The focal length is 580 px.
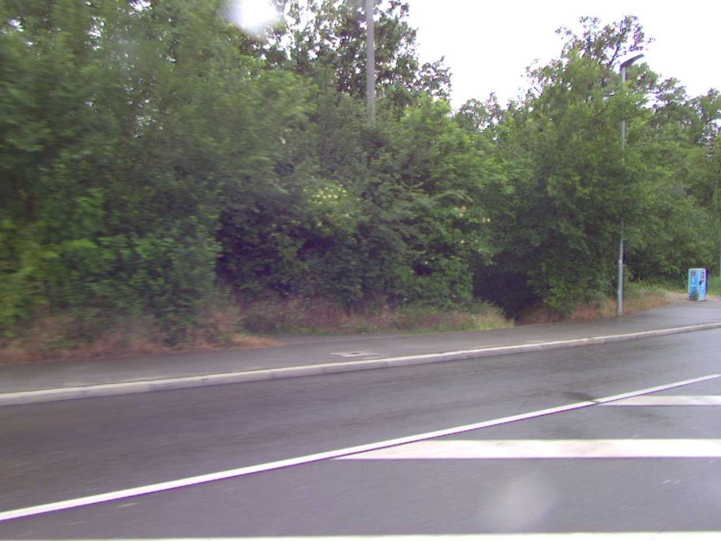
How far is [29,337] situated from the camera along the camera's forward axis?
8.62m

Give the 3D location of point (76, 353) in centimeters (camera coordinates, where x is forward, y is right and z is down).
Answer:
(894, -461, 129)

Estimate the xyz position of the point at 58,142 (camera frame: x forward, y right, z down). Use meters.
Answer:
(9.28, -5.12, -2.09)

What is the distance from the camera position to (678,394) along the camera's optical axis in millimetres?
7477

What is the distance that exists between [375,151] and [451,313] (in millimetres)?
5132

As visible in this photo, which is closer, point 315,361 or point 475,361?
point 315,361

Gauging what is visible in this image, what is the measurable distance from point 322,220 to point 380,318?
2807 mm

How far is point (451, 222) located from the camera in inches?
664

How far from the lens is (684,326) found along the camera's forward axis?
1623 centimetres

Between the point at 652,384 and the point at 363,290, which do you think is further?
the point at 363,290

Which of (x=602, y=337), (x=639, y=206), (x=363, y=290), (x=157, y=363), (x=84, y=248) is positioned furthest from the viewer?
(x=639, y=206)

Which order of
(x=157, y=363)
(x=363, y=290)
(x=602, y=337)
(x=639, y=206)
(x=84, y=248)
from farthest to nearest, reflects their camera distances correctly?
(x=639, y=206) → (x=363, y=290) → (x=602, y=337) → (x=157, y=363) → (x=84, y=248)

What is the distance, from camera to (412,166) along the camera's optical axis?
54.4 feet

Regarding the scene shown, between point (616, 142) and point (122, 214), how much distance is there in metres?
16.6

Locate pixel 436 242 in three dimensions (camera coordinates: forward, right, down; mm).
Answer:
(16700, 2105, -761)

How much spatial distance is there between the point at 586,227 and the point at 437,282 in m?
6.58

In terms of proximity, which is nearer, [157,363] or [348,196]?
[157,363]

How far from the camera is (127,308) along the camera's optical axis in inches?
386

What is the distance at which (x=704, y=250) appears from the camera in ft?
130

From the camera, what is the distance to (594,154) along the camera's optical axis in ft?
56.7

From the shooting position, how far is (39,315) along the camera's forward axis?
29.1ft

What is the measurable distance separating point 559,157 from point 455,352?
9629 millimetres

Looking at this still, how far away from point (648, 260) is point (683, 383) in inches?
1396
